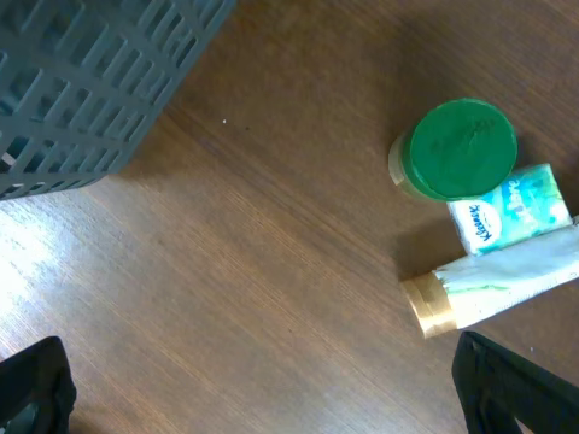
If you had to nudge the mint pouch out of the gripper's reach, which direction, right or left, in the camera frame would you nudge it? Format: JSON -> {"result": "right"}
To centre the gray basket at (28,83) in a zoomed-in view, which direction should the image itself be dragged, right or left? Format: JSON -> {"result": "right"}
